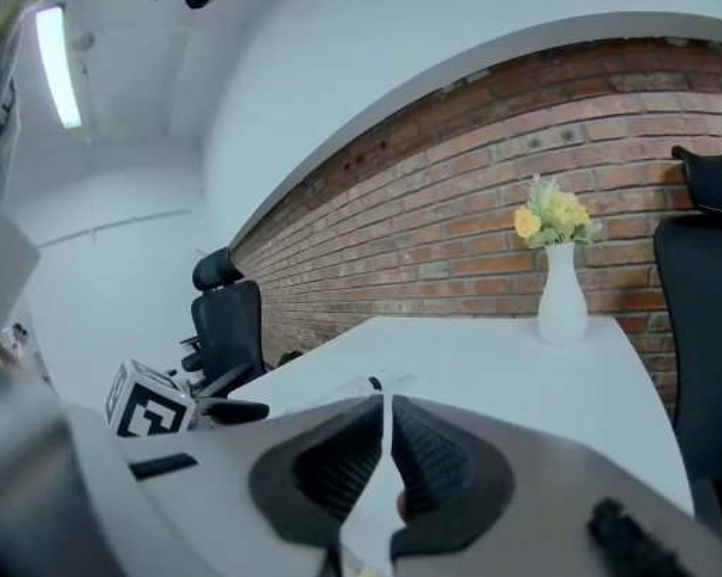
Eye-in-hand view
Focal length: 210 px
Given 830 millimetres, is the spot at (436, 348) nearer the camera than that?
yes
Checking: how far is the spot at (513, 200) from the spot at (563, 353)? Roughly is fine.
Somewhere around 39 centimetres.
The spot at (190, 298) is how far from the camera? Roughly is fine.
Somewhere near 238 centimetres.
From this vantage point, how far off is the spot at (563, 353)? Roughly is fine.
Estimated at 29 centimetres.
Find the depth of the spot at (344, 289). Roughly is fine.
101 centimetres from the camera.
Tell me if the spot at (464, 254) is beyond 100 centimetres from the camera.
no
